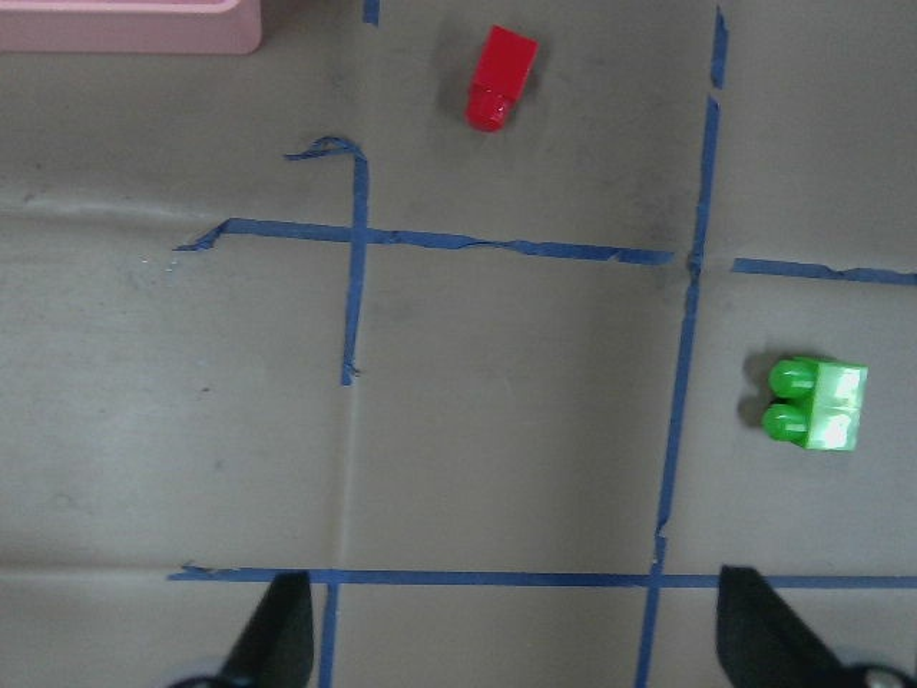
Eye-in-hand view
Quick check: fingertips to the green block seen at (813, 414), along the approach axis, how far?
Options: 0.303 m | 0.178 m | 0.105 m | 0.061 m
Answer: 0.303 m
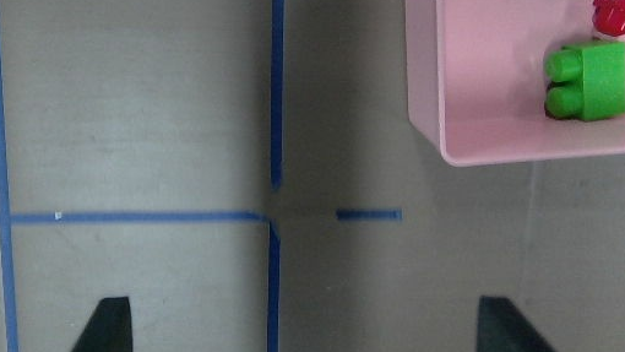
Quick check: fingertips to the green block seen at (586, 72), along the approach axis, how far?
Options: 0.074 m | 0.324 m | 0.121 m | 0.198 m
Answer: 0.324 m
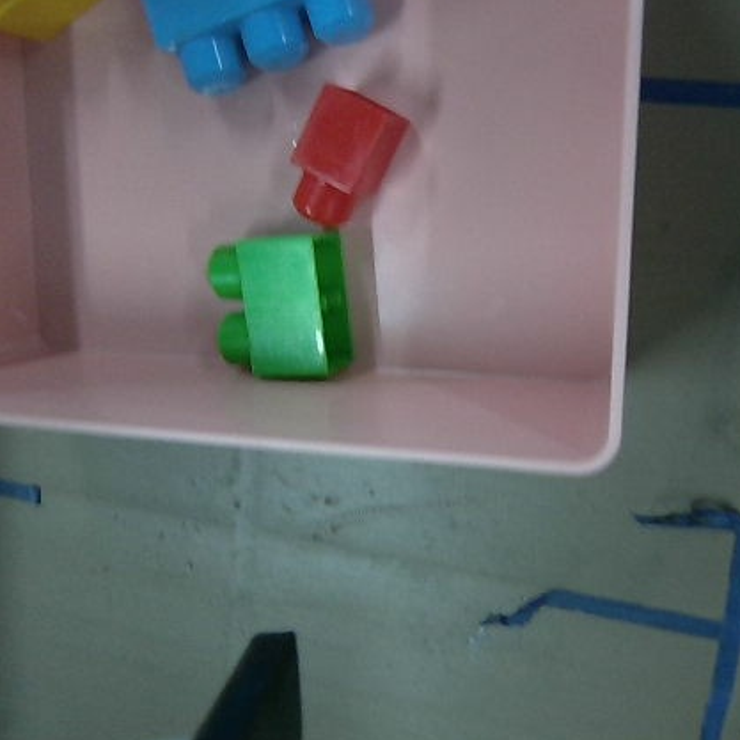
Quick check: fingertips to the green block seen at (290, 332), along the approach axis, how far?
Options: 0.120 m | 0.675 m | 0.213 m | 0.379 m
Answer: 0.213 m
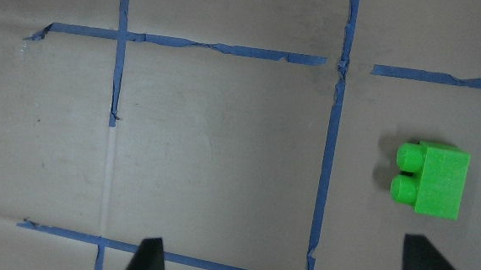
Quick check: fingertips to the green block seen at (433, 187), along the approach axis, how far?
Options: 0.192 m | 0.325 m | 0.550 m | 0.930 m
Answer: 0.192 m
